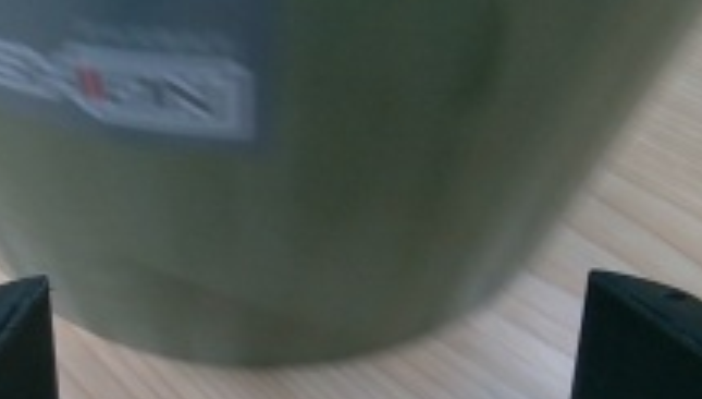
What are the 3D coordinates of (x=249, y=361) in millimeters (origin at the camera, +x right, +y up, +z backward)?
(-20, -32, -138)

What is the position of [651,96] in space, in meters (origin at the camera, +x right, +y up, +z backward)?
(0.083, 0.028, -0.215)

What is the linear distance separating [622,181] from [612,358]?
10.9cm

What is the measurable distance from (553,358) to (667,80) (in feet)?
0.353

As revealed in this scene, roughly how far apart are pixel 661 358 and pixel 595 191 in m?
0.109

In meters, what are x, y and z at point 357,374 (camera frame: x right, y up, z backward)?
(0.001, -0.035, -0.143)

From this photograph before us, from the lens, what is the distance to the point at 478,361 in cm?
14.9

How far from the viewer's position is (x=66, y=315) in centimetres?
13.8

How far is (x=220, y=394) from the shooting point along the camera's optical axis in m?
0.136

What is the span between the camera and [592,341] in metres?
0.094

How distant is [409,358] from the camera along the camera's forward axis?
5.81 inches

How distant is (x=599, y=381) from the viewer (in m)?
0.093

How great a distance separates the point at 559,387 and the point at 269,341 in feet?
0.198

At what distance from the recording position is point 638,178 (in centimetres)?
19.2

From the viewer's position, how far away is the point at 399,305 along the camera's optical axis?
0.433 feet

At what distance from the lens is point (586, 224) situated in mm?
179

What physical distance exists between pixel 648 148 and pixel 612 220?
3.0 cm
